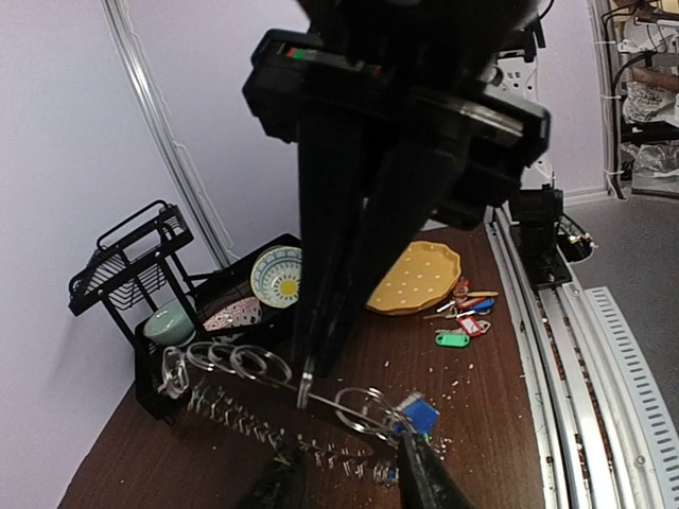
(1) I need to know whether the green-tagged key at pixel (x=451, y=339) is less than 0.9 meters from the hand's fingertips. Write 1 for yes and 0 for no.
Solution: 1
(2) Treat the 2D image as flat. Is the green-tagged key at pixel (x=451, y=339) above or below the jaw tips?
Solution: above
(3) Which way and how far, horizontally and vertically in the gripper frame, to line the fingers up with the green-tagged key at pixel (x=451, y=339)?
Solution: right by 0.134 meters; down by 0.206 meters
